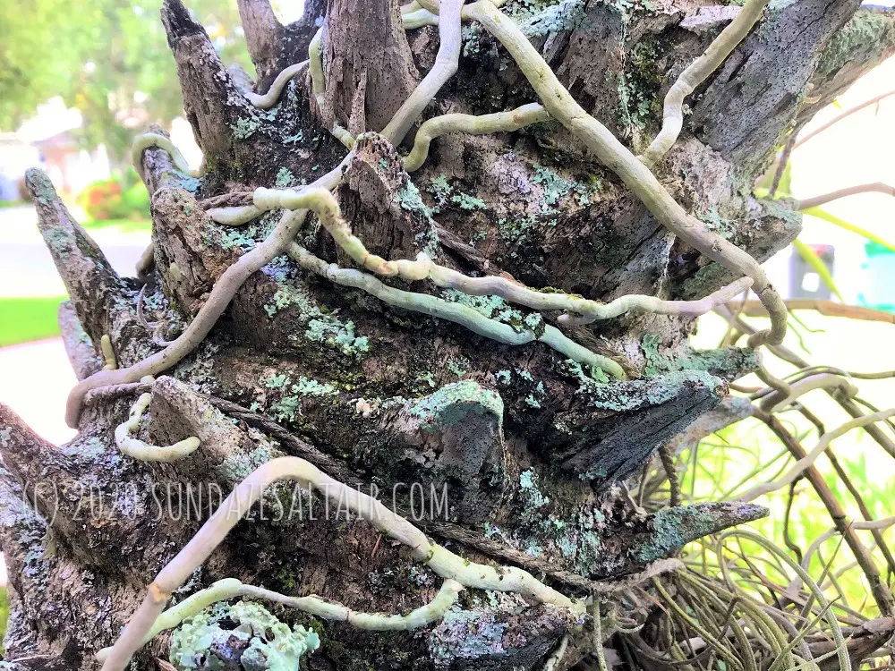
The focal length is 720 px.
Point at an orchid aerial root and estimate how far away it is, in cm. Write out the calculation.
Position in the image: (302, 605)
Edge pixels: (96, 656), (456, 602)
Size in pixels = √((456 − 96)² + (656 − 602)²) = 364 px
Actual size ≈ 7.9 cm
Distance from the camera = focal length × actual size / size in pixels = 720 × 7.9 / 364 = 15.6 cm
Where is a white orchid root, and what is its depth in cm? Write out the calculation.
Position in the image: (464, 281)
Edge pixels: (217, 209), (737, 294)
Size in pixels = √((737 − 217)² + (294 − 209)²) = 527 px
Actual size ≈ 12.0 cm
Distance from the camera = focal length × actual size / size in pixels = 720 × 12.0 / 527 = 16.4 cm
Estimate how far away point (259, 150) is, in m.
0.199
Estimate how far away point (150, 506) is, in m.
0.171
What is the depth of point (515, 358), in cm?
17.3
